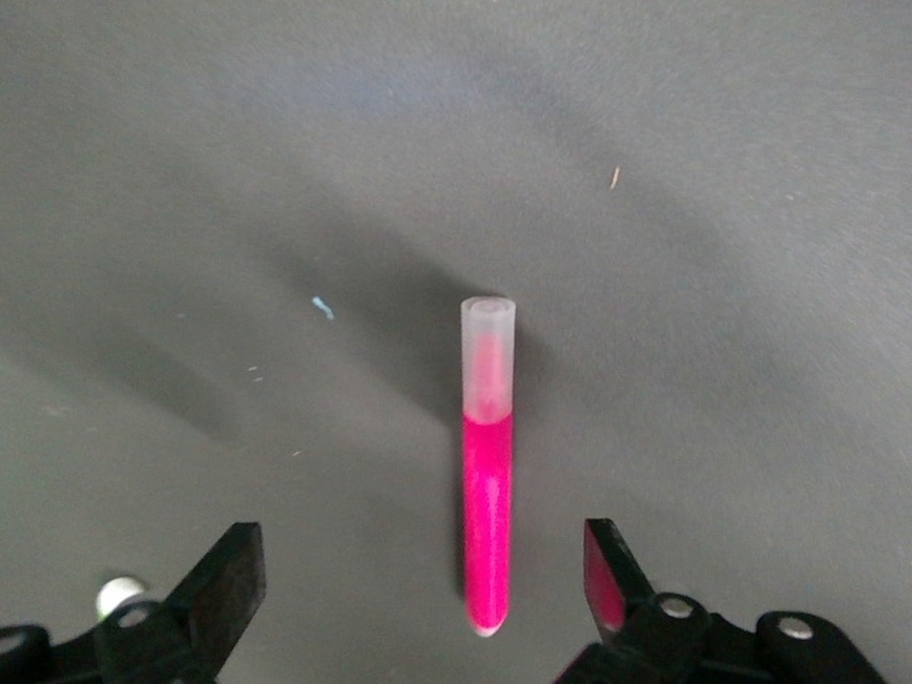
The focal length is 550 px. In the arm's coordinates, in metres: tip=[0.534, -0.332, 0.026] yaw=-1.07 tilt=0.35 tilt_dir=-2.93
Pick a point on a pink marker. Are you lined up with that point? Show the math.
Pink marker: at (489, 317)
Spot straight below the gripper: (441, 480)
Error right in the picture ≈ 0.018 m
Error up in the picture ≈ 0.066 m
Picture right, in the arm's axes = (cos(yaw), sin(yaw)) = (cos(-1.07), sin(-1.07)) = (0.480, -0.877)
Picture up, in the arm's axes = (-sin(yaw), cos(yaw)) = (0.877, 0.480)
Move = error right · picture right + error up · picture up = 0.018 · (0.480, -0.877) + 0.066 · (0.877, 0.480) = (0.067, 0.016) m
Goal = tip + move = (0.534, -0.332) + (0.067, 0.016) = (0.601, -0.316) m
Length of the move = √(0.067² + 0.016²) = 0.069 m
Lined up (within 0.02 m)? 0.069 ≥ 0.02, so no
